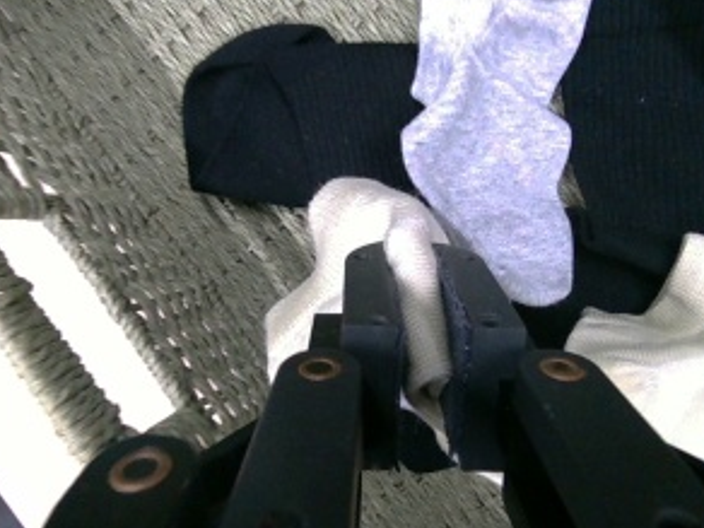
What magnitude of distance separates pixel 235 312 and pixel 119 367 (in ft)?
0.235

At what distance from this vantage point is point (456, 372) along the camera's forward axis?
8.5 cm

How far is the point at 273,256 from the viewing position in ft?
0.781

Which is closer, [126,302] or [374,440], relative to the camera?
[374,440]

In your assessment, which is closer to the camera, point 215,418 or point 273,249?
point 215,418

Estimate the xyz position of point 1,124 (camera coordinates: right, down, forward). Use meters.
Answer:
(-0.127, -0.051, 0.190)

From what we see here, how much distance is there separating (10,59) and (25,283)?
0.138 meters

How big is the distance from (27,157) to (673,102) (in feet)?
0.790

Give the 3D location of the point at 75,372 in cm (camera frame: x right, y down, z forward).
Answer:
(-7.4, 2.9, 14.3)

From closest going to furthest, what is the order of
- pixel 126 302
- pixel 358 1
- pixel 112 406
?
1. pixel 112 406
2. pixel 126 302
3. pixel 358 1

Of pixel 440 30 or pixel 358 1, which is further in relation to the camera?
pixel 358 1

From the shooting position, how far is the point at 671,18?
18.9 centimetres

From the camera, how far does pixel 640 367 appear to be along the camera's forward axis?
0.163 metres

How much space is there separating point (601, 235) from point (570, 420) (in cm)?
15.4

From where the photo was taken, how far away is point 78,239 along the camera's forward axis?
0.186m

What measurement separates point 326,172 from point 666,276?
0.136 meters

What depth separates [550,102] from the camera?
0.671 feet

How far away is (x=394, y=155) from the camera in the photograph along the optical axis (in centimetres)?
20.6

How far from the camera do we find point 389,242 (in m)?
0.115

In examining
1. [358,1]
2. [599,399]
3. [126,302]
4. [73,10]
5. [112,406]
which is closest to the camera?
[599,399]

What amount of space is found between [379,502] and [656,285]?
15.0cm

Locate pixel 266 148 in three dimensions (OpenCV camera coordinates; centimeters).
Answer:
(-3.5, -4.8, 21.8)

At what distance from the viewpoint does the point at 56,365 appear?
0.139 m
